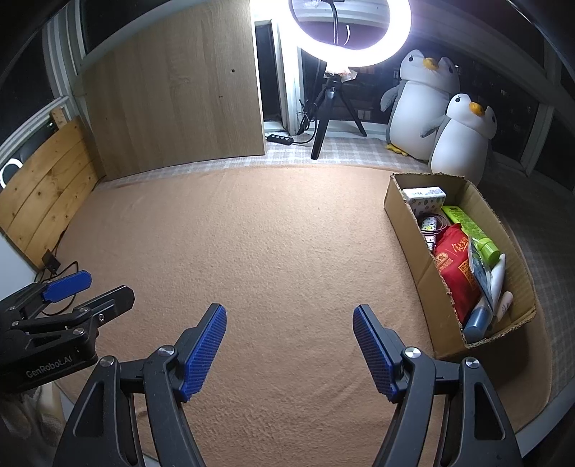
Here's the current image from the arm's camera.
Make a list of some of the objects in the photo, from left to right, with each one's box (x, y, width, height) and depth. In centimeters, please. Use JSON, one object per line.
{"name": "black power strip", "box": [266, 134, 28, 11], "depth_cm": 49.5}
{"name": "black tripod", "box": [311, 74, 56, 86], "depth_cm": 38.7}
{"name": "penguin plush toy", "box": [381, 50, 79, 111], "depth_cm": 30.9}
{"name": "cardboard box", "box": [384, 174, 152, 185], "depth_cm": 17.7}
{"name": "red bag", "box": [435, 224, 46, 100], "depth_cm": 21.5}

